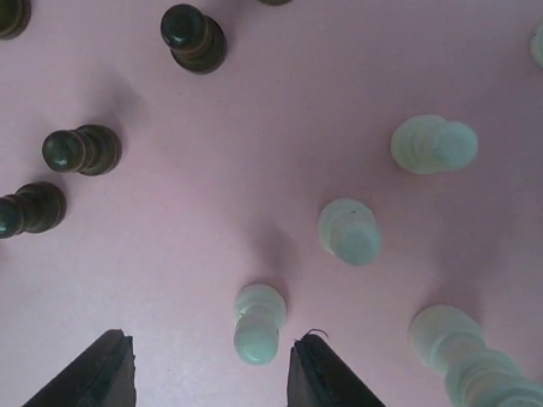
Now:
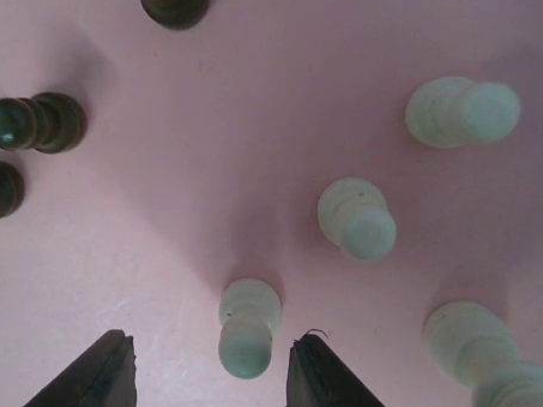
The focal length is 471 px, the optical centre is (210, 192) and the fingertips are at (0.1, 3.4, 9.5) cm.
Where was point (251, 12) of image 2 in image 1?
[261, 60]
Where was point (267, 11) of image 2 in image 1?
[275, 60]
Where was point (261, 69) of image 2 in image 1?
[270, 107]
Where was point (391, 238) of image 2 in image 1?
[377, 248]
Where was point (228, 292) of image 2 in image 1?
[241, 295]
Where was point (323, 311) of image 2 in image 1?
[322, 313]
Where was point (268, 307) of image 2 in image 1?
[276, 308]
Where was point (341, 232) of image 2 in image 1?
[336, 243]
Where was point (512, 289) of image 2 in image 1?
[483, 295]
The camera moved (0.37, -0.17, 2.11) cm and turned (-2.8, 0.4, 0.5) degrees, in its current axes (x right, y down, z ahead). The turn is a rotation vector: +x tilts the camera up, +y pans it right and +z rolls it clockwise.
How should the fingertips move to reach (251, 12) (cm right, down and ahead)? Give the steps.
In image 1: (261, 60)
Lens distortion: small
With the camera's turn undone = (261, 60) rotated by (2.8, -0.4, -0.5) degrees = (257, 34)
Parallax in y = 34 − 12 = 22 px
Pixels from centre = 34 − 192 = -158 px
Depth = (focal length × move down − pixels from centre × move ahead) / parallax = (471 × (-0.17) − (-158) × 2.11) / 22 = (-80.07 − (-333.38)) / 22 = 253.31 / 22 = 11.5 cm
Right of the camera = (x − centre x) × depth / focal length = (251 − 210) × 11.5 / 471 = 1.0 cm
Down from the camera = (y − centre y) × depth / focal length = (12 − 192) × 11.5 / 471 = -4.4 cm
From the fingertips = (right, down, depth) − fingertips = (1.0, -4.4, 11.5) − (0.1, 3.4, 9.5) = (0.9, -7.8, 2.0) cm
Is that point where the fingertips would close? no
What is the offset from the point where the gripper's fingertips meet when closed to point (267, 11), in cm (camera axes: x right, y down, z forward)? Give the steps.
In image 1: (275, 60)
Lens distortion: small
With the camera's turn undone = (275, 60) rotated by (2.8, -0.4, -0.5) degrees = (271, 34)
Parallax in y = 34 − 11 = 23 px
Pixels from centre = 34 − 192 = -158 px
Depth = (focal length × move down − pixels from centre × move ahead) / parallax = (471 × (-0.17) − (-158) × 2.11) / 23 = (-80.07 − (-333.38)) / 23 = 253.31 / 23 = 11.0 cm
Right of the camera = (x − centre x) × depth / focal length = (267 − 210) × 11.0 / 471 = 1.3 cm
Down from the camera = (y − centre y) × depth / focal length = (11 − 192) × 11.0 / 471 = -4.2 cm
From the fingertips = (right, down, depth) − fingertips = (1.3, -4.2, 11.0) − (0.1, 3.4, 9.5) = (1.2, -7.6, 1.5) cm
Is that point where the fingertips would close? no
